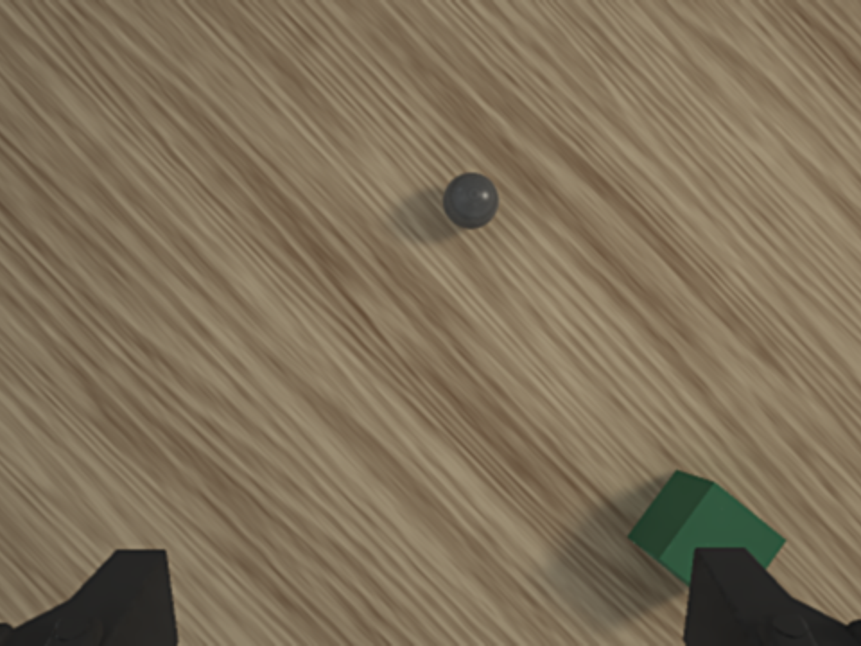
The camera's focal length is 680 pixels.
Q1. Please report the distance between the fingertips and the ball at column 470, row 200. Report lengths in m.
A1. around 0.200 m

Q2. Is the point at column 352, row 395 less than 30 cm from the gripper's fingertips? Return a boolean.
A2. true

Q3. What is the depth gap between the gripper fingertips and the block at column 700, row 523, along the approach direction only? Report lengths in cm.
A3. around 13.7 cm

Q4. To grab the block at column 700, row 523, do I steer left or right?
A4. right

